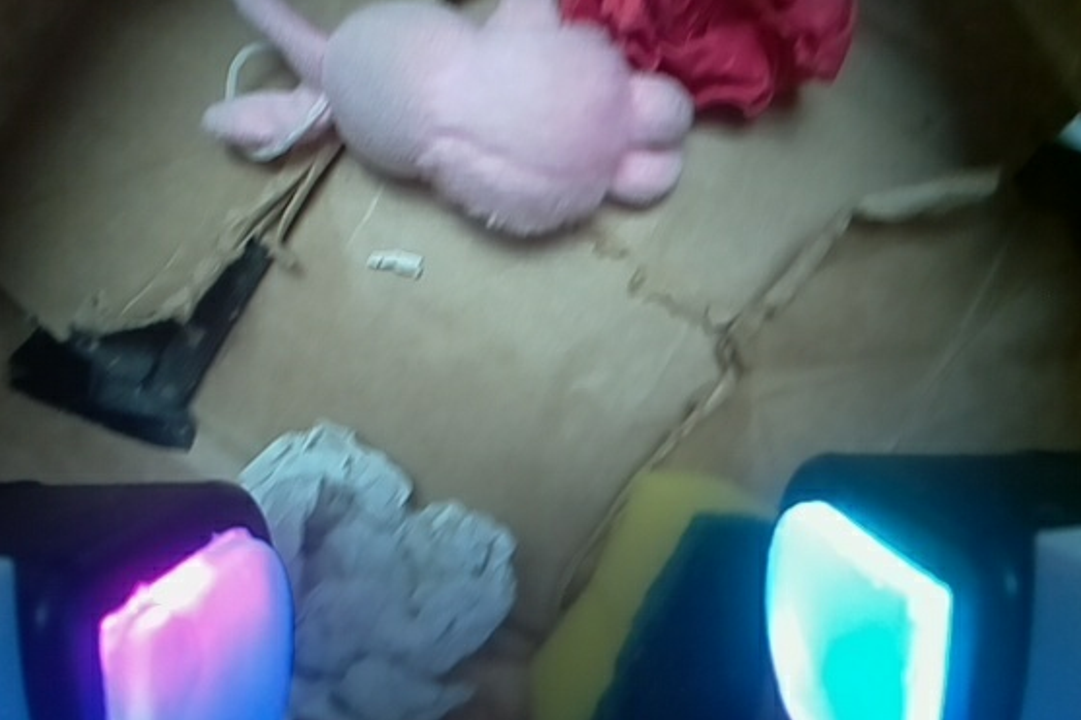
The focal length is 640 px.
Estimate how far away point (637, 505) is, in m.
0.137
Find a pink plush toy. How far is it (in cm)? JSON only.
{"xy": [523, 113], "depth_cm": 12.1}
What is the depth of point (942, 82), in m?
0.151
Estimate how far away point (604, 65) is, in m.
0.124
